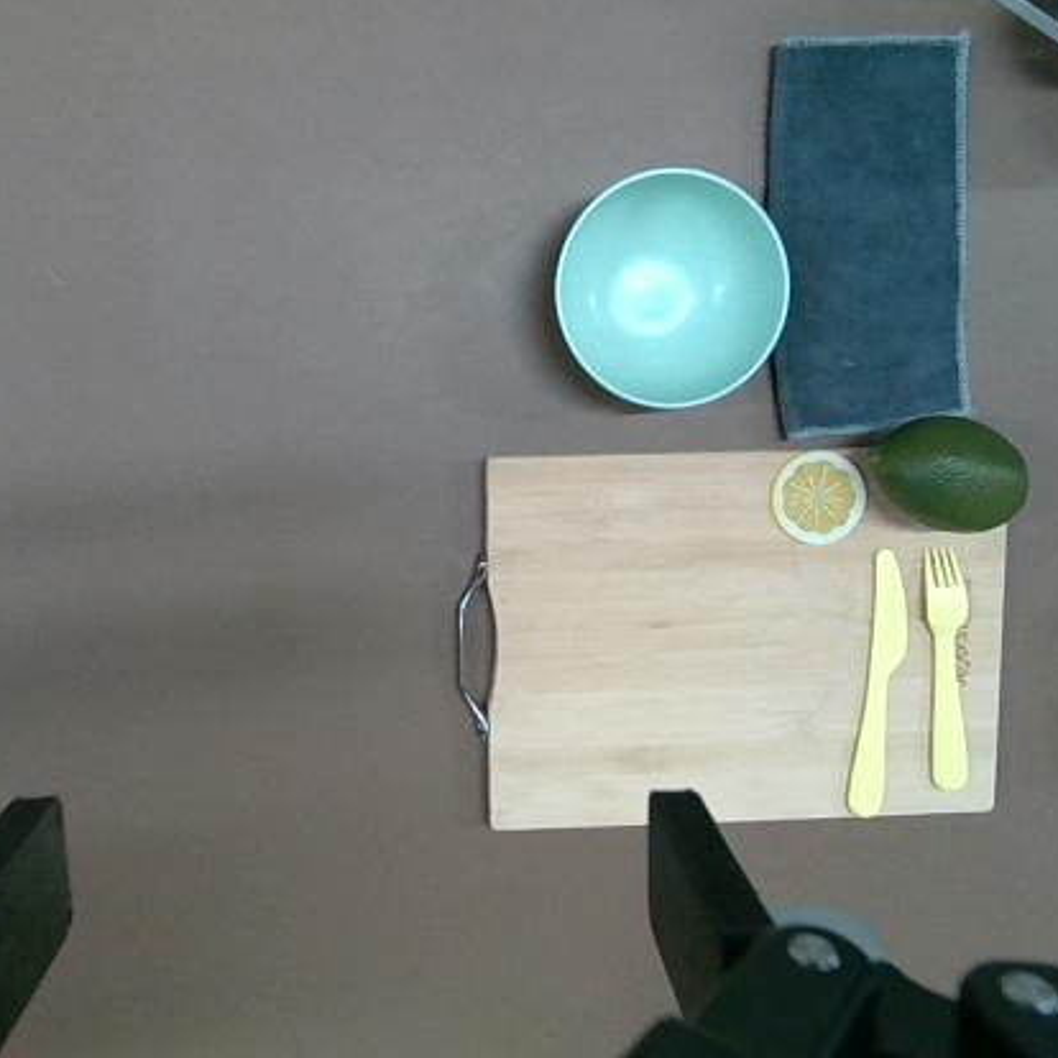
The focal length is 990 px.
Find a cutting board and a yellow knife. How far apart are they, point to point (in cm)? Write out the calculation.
Cutting board: at (683, 647), depth ≈ 61.7 cm
Yellow knife: at (865, 796), depth ≈ 63.0 cm
Difference across the image ≈ 15.6 cm
Depth difference = 63.0 - 61.7 = 1.3 cm
Total distance = √(difference across the image² + depth difference²) = √(15.6² + 1.3²) = 15.7 cm
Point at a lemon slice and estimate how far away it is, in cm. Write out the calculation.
Position in the image: (819, 494)
Edges: (773, 497), (865, 497)
Apparent span = 865 - 773 = 92 px
Actual span ≈ 5.8 cm
Depth = focal length × actual span / apparent span = 990 × 5.8 / 92 = 62.4 cm
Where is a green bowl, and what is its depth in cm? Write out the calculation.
Position in the image: (670, 272)
Edges: (672, 169), (672, 407)
Apparent span = 407 - 169 = 238 px
Actual span ≈ 13.5 cm
Depth = focal length × actual span / apparent span = 990 × 13.5 / 238 = 56.2 cm
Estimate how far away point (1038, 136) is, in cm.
60.2
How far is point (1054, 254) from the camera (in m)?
0.610
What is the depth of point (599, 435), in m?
0.609
